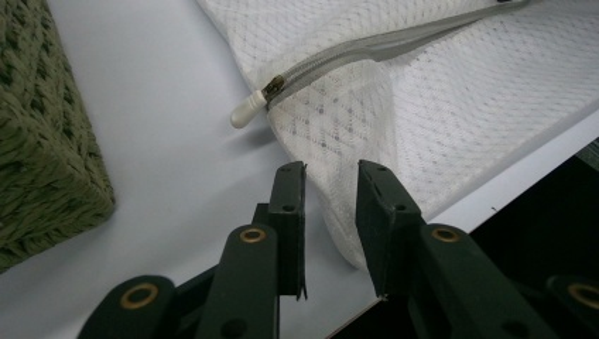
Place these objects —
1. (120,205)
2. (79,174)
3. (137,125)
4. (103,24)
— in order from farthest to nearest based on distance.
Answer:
(103,24) > (137,125) > (120,205) > (79,174)

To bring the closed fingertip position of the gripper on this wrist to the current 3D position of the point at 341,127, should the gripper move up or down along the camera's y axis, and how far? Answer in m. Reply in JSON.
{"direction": "up", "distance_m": 0.024}

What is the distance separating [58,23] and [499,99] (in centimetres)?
25.5

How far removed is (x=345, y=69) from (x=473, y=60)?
9.1 centimetres

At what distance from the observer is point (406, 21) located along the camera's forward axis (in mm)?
167

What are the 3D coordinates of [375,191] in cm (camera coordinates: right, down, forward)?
(2.0, 0.6, 8.1)

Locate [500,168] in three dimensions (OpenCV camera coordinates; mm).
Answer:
(93, 0, 142)

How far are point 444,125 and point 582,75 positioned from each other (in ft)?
0.316

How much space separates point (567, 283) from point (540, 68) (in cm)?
16.8

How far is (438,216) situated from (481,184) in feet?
0.109

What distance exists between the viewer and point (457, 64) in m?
0.174

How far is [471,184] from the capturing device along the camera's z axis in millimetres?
137

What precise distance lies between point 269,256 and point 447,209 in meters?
0.096

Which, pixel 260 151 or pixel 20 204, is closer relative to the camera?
pixel 20 204

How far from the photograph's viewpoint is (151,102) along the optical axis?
15.4 cm

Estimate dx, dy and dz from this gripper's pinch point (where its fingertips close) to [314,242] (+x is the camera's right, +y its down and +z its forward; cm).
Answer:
(-0.4, 2.1, 0.7)

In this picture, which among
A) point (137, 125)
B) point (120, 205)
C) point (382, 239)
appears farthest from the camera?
point (137, 125)

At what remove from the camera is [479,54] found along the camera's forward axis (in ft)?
0.586

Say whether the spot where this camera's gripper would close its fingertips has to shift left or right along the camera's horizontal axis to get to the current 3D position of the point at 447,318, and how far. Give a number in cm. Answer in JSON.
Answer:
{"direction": "right", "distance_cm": 1.9}

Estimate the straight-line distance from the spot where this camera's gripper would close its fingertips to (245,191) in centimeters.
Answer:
3.8

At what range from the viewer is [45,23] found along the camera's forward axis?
15.9 centimetres

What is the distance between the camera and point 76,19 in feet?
0.600

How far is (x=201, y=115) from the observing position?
0.496ft

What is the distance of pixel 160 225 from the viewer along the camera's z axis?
12.2 cm

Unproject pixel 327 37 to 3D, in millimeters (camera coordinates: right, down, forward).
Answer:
(13, -63, 146)

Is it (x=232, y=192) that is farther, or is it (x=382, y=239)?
(x=232, y=192)

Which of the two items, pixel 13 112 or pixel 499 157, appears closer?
pixel 13 112
